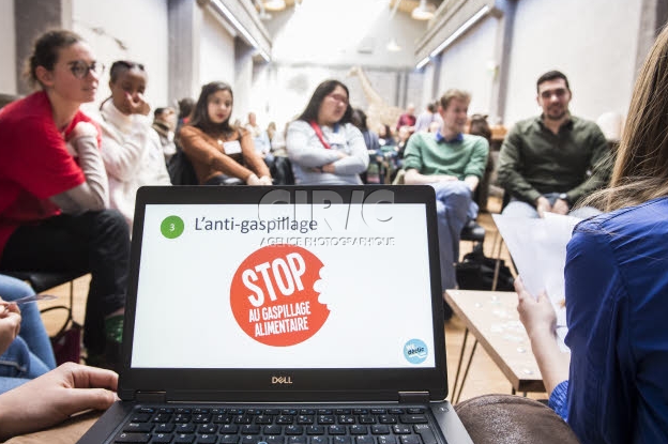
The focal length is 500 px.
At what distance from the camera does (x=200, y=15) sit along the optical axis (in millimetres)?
7303

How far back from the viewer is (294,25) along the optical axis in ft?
44.9

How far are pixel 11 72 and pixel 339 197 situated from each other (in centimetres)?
379

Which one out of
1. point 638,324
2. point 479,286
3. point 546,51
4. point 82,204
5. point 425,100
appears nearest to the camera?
point 638,324

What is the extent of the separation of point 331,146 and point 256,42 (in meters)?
9.38

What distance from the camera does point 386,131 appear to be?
8.68 meters

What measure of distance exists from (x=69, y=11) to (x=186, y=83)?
3254mm

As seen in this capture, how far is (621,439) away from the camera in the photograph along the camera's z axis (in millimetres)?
591

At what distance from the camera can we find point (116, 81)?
2128mm

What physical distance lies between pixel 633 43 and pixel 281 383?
4977mm

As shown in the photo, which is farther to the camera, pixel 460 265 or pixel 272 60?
pixel 272 60

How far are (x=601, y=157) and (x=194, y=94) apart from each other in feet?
19.1

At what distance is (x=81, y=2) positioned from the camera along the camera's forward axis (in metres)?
4.47

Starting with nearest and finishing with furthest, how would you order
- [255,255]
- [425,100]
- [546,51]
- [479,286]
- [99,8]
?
[255,255] → [479,286] → [99,8] → [546,51] → [425,100]

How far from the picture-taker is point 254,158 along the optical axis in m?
2.77

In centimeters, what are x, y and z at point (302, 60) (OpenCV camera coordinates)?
(-89, -454, 1387)

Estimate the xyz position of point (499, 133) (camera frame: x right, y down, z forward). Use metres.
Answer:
(2.18, -1.17, 6.56)

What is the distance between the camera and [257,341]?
25.3 inches

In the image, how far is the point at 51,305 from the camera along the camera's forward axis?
254cm

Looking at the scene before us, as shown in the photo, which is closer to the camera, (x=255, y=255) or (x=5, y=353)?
(x=255, y=255)

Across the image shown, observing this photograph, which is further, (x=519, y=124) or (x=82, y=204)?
(x=519, y=124)

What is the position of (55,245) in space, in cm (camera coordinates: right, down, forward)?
(-92, 8, 163)

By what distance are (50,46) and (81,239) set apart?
697mm
